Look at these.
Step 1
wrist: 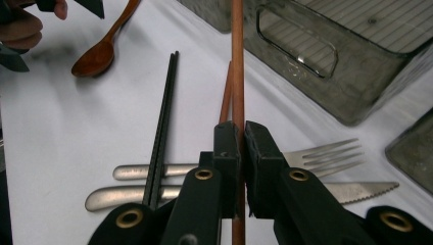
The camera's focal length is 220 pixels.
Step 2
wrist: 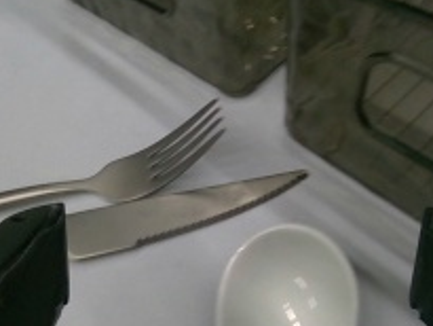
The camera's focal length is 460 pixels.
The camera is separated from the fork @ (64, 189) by 19.0 cm.
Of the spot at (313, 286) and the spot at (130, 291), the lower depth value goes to the spot at (313, 286).
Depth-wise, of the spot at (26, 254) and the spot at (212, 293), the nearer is the spot at (26, 254).
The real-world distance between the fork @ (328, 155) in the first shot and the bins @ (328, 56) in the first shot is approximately 7.3 cm.
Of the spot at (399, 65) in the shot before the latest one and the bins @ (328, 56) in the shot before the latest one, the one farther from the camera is the bins @ (328, 56) in the shot before the latest one.
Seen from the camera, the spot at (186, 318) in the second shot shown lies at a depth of 15.3 cm.
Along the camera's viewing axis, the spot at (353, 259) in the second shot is 15.8 cm out.
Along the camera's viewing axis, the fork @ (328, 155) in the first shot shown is 16.8 cm out.
